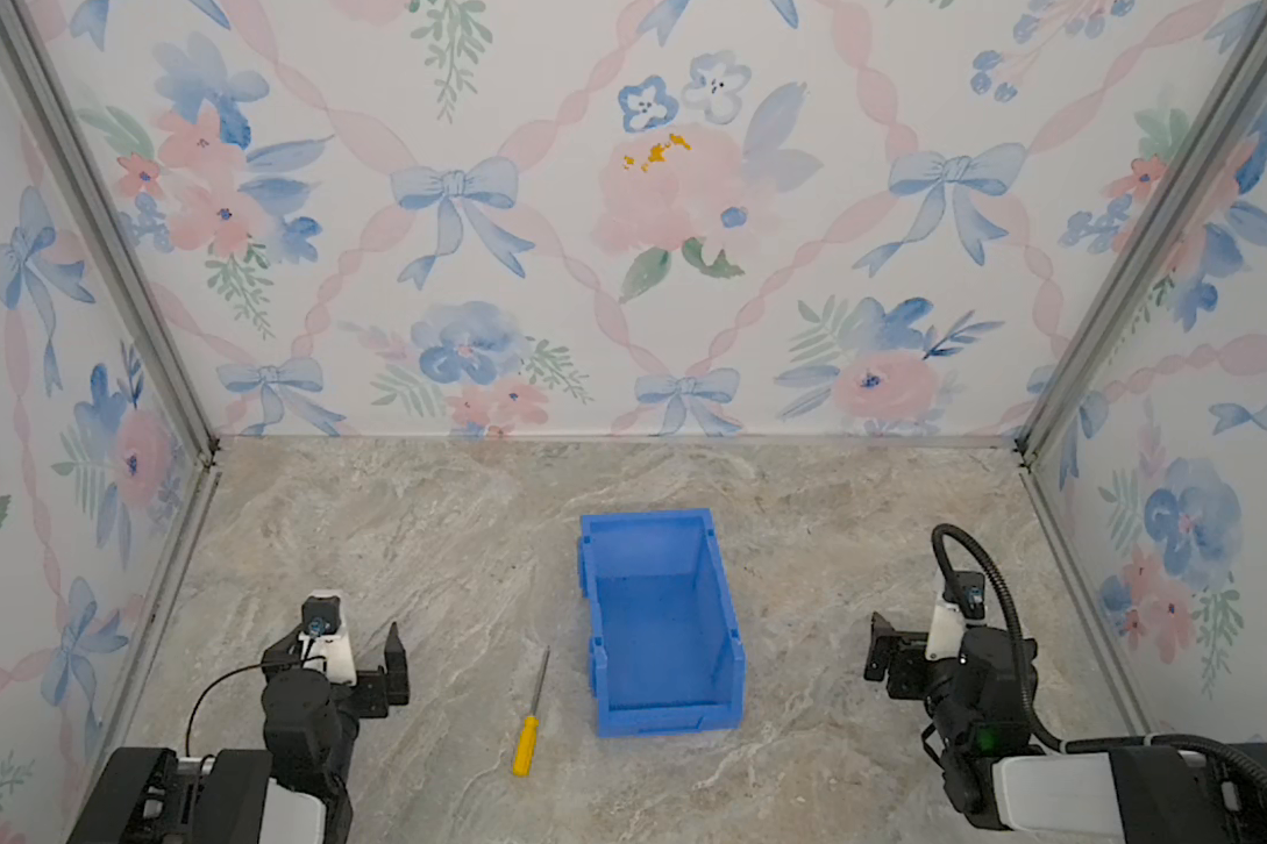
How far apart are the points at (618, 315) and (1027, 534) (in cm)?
60.0
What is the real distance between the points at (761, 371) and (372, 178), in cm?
55.1
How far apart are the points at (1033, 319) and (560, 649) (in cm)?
72.9
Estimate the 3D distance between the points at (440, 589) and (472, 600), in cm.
4.4
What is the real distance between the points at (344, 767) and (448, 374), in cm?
58.4
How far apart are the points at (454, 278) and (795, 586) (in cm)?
56.6
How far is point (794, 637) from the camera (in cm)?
103.2
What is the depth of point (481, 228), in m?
1.01
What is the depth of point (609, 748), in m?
0.94
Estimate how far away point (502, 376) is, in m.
1.18
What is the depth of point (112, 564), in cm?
106.5
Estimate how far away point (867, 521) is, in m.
1.14
